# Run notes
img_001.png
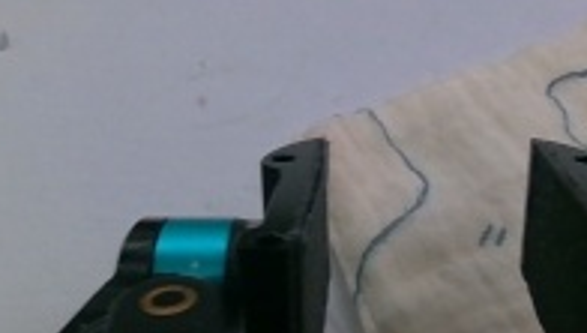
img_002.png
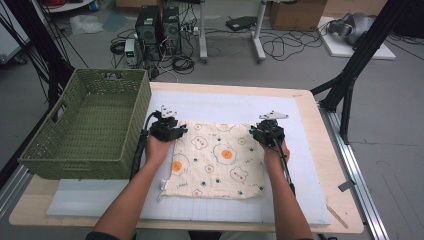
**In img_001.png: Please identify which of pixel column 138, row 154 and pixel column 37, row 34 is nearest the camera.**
pixel column 138, row 154

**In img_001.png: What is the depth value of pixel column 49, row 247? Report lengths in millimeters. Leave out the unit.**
142

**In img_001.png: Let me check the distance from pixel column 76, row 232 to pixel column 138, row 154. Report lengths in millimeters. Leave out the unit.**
22

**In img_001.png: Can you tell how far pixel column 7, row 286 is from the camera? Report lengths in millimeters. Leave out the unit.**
137

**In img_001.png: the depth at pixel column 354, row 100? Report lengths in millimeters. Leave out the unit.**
158

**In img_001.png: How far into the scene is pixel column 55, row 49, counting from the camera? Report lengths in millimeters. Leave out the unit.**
175

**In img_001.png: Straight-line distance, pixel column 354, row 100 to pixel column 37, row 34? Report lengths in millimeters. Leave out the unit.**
86

